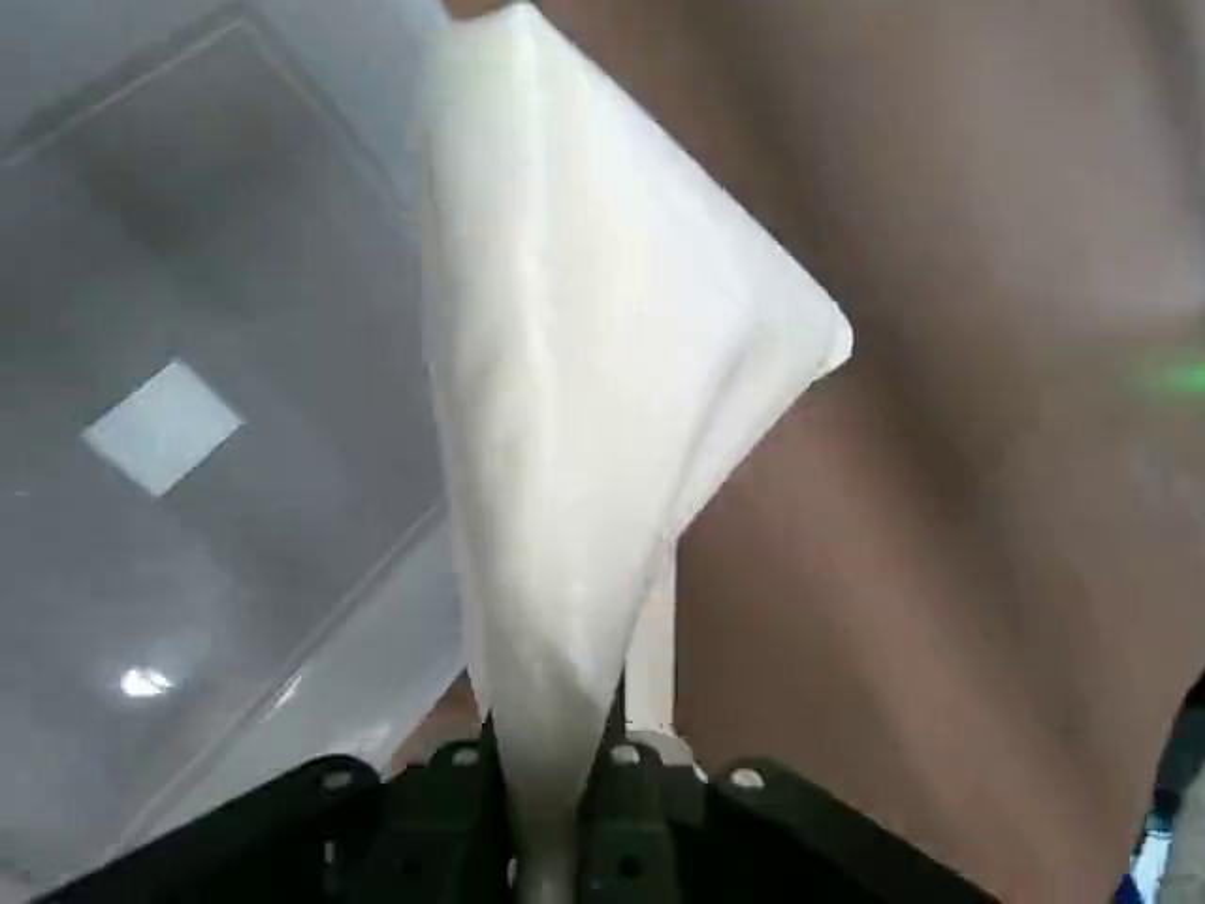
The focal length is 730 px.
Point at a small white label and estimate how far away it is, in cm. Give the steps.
Position in the image: (164, 426)
Edge pixels: (117, 468), (210, 386)
Size in pixels = sqrt((210 - 117)^2 + (468 - 386)^2) = 124 px
Physical size: about 4.7 cm
Depth = focal length * physical size / size in pixels = 730 * 4.7 / 124 = 27.7 cm
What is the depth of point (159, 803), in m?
0.297
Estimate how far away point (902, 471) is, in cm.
54.7
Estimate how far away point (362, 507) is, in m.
0.339
